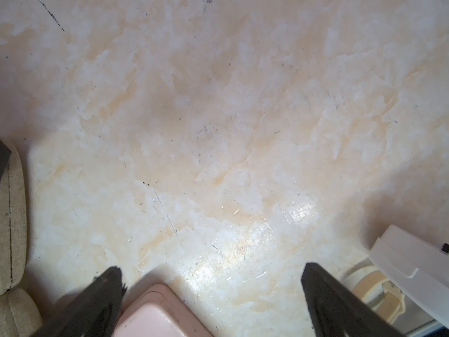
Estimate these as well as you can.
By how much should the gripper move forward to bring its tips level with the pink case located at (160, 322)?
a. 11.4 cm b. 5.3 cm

b

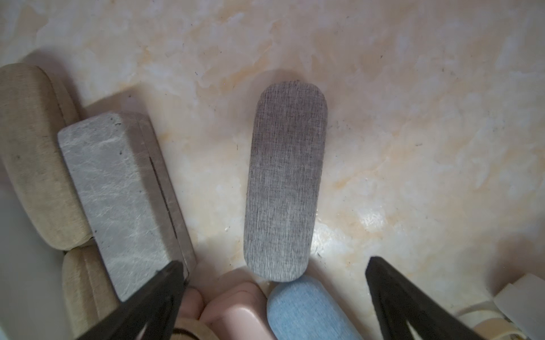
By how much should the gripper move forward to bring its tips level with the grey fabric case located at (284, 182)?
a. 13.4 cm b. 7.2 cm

b

